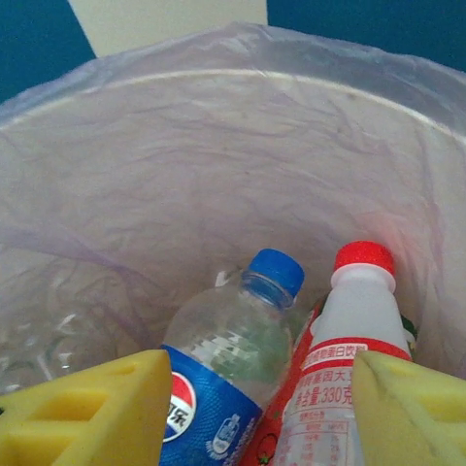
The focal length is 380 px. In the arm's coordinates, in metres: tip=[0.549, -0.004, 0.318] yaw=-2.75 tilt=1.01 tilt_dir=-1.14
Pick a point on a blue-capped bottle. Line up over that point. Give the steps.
Blue-capped bottle: at (226, 342)
Spot straight below the gripper: (273, 409)
Gap right in the picture ≈ -0.019 m
Gap up in the picture ≈ 0.024 m
Picture right, in the arm's axes = (cos(yaw), sin(yaw)) = (cos(-2.75), sin(-2.75)) = (-0.924, -0.382)
Picture up, in the arm's axes = (-sin(yaw), cos(yaw)) = (0.382, -0.924)
Move = gap right × picture right + gap up × picture up = -0.019 × (-0.924, -0.382) + 0.024 × (0.382, -0.924) = (0.027, -0.015) m
Goal = tip + move = (0.549, -0.004) + (0.027, -0.015) = (0.576, -0.019) m
Distance to move = √(0.027² + (-0.015)²) = 0.031 m
Lined up before moving (within 0.02 m)? 0.031 ≥ 0.02, so no
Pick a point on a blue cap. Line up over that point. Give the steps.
Blue cap: at (276, 266)
Spot straight below the gripper: (273, 409)
Gap right in the picture ≈ 0.003 m
Gap up in the picture ≈ 0.067 m
Picture right, in the arm's axes = (cos(yaw), sin(yaw)) = (cos(-2.75), sin(-2.75)) = (-0.924, -0.382)
Picture up, in the arm's axes = (-sin(yaw), cos(yaw)) = (0.382, -0.924)
Move = gap right × picture right + gap up × picture up = 0.003 × (-0.924, -0.382) + 0.067 × (0.382, -0.924) = (0.023, -0.063) m
Goal = tip + move = (0.549, -0.004) + (0.023, -0.063) = (0.572, -0.067) m
Distance to move = √(0.023² + (-0.063)²) = 0.067 m
Lined up before moving (within 0.02 m)? 0.067 ≥ 0.02, so no
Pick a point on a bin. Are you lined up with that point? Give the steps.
Bin: at (136, 175)
Spot straight below the gripper: (273, 409)
Gap right in the picture ≈ -0.066 m
Gap up in the picture ≈ 0.103 m
Picture right, in the arm's axes = (cos(yaw), sin(yaw)) = (cos(-2.75), sin(-2.75)) = (-0.924, -0.382)
Picture up, in the arm's axes = (-sin(yaw), cos(yaw)) = (0.382, -0.924)
Move = gap right × picture right + gap up × picture up = -0.066 × (-0.924, -0.382) + 0.103 × (0.382, -0.924) = (0.100, -0.070) m
Goal = tip + move = (0.549, -0.004) + (0.100, -0.070) = (0.649, -0.074) m
Distance to move = √(0.100² + (-0.070)²) = 0.122 m
Lined up (within 0.02 m)? 0.122 ≥ 0.02, so no
